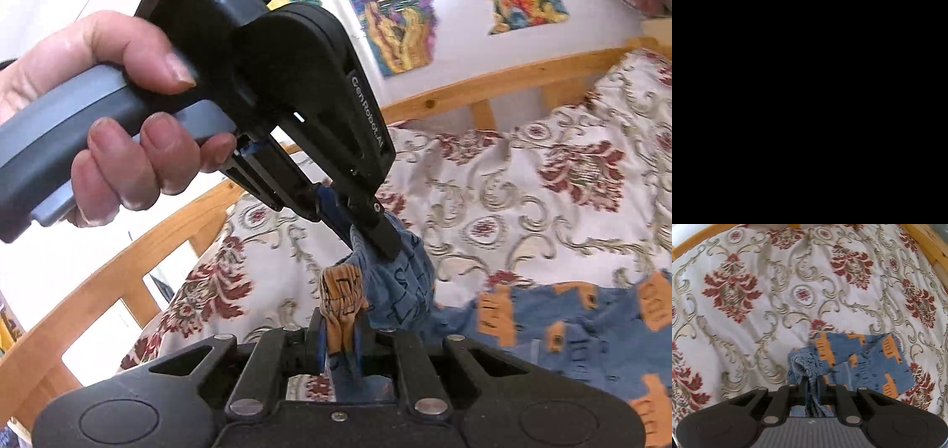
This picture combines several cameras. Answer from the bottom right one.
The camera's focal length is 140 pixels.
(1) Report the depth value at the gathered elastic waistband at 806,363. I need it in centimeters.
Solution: Approximately 15.3 cm.
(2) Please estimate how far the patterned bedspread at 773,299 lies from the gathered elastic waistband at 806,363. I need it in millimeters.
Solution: Approximately 249 mm.
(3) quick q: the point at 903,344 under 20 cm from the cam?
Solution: No.
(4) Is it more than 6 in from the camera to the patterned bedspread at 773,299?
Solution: Yes.
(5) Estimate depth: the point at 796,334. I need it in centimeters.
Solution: Approximately 34.3 cm.
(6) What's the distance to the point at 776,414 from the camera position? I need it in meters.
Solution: Approximately 0.061 m.
